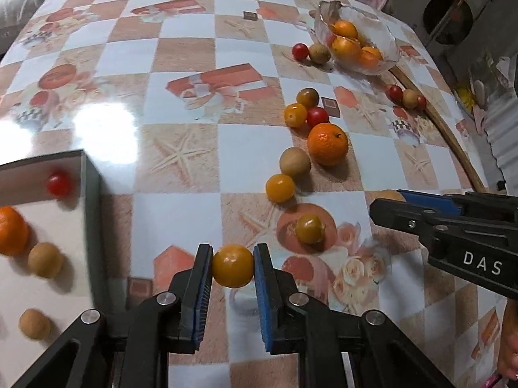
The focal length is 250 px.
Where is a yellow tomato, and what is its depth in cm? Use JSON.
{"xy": [232, 266], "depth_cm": 10.8}
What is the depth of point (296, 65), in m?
0.26
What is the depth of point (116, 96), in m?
0.21
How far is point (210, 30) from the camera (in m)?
0.26
